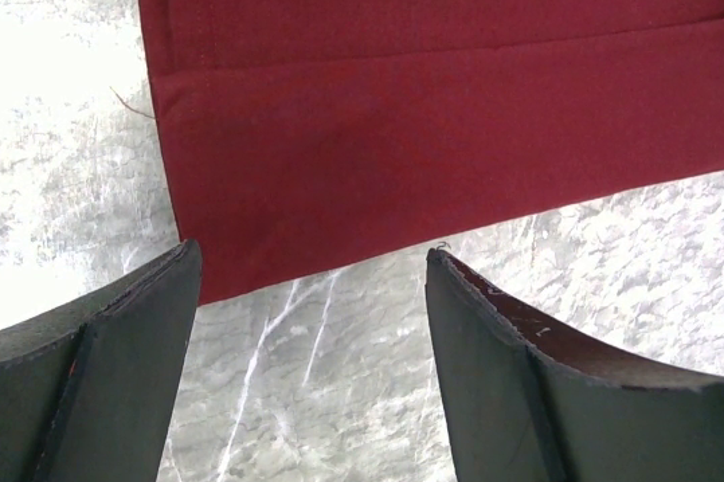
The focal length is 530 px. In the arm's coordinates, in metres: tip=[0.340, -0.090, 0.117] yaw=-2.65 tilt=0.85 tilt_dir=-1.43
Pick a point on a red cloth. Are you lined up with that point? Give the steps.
Red cloth: pixel (398, 58)
Going straight down, the gripper lands at: (242, 214)
Gap right in the picture ≈ 0.077 m
Gap up in the picture ≈ 0.076 m
Picture right, in the arm's axes = (cos(yaw), sin(yaw)) = (cos(-2.65), sin(-2.65)) = (-0.882, -0.472)
Picture up, in the arm's axes = (-sin(yaw), cos(yaw)) = (0.472, -0.882)
Move = gap right * picture right + gap up * picture up = 0.077 * (-0.882, -0.472) + 0.076 * (0.472, -0.882) = (-0.032, -0.103) m
Goal = tip + move = (0.340, -0.090) + (-0.032, -0.103) = (0.308, -0.193) m
Length of the move = sqrt((-0.032)^2 + (-0.103)^2) = 0.108 m
Lined up (within 0.02 m)? 0.108 >= 0.02, so no
